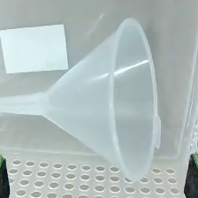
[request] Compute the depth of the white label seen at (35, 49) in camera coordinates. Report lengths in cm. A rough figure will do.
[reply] 25
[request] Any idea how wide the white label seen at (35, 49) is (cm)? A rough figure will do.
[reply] 4
